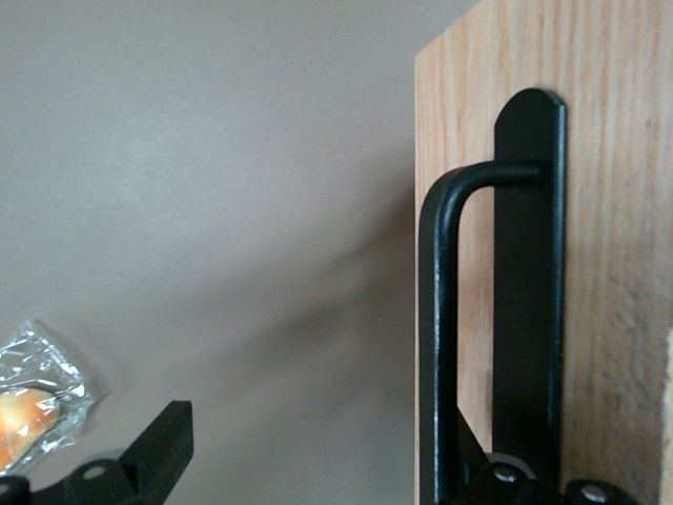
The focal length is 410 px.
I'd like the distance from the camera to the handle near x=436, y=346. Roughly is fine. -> About 0.11 m.
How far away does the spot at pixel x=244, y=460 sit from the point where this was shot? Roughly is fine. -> About 0.36 m.
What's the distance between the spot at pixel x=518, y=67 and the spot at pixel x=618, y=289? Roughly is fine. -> About 0.07 m.
